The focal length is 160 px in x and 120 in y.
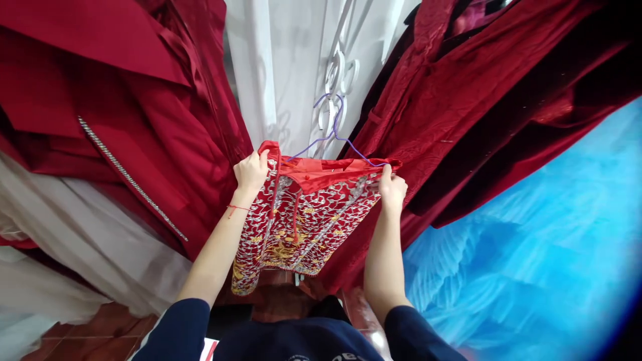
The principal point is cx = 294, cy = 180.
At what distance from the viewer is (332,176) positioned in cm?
35.9

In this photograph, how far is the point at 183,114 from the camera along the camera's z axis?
1.032 feet

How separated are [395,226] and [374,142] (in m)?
0.281

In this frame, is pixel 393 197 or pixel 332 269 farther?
pixel 332 269

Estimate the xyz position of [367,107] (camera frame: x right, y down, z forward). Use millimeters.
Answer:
(253, -340, 551)

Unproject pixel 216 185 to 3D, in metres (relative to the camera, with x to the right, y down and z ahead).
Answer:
(-0.237, 0.020, 0.478)

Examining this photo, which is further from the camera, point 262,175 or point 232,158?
point 232,158

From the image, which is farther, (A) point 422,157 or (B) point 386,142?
(B) point 386,142

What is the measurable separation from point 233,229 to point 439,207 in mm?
531

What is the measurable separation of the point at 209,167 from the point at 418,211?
1.980 feet

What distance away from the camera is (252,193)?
0.331 meters

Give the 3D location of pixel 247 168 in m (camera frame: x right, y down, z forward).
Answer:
(-0.094, -0.032, 0.312)

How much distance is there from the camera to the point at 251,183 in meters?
0.322

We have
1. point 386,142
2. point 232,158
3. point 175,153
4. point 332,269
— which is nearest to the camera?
point 175,153

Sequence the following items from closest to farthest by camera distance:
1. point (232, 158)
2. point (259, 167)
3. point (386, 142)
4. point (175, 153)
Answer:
point (259, 167) < point (175, 153) < point (386, 142) < point (232, 158)

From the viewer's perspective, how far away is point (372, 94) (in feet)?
1.721

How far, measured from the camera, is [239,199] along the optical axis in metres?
0.321

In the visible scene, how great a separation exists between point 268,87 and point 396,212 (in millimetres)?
625

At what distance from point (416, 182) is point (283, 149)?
57.2 centimetres

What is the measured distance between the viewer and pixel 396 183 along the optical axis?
34.7 cm

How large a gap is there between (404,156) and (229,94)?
518 millimetres

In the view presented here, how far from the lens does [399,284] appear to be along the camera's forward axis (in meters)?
0.289

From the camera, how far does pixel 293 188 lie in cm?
39.1
